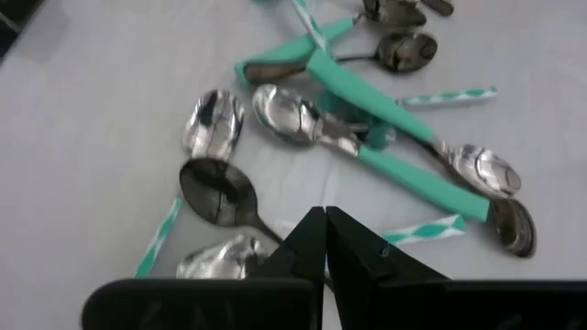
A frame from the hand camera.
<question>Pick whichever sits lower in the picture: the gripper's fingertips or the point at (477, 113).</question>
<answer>the gripper's fingertips</answer>
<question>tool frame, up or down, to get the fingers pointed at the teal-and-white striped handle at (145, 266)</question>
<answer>down</answer>
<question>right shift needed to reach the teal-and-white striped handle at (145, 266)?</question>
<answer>no</answer>
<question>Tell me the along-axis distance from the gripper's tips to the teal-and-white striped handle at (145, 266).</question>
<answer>46 mm</answer>
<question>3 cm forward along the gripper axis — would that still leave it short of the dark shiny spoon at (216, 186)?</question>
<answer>yes</answer>
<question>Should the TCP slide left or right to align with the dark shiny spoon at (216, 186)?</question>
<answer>left</answer>
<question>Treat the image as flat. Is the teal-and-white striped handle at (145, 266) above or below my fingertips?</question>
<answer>below</answer>
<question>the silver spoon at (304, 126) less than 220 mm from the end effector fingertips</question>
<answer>yes</answer>
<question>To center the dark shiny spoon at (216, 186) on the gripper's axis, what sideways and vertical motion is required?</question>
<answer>left: 61 mm and down: 24 mm</answer>
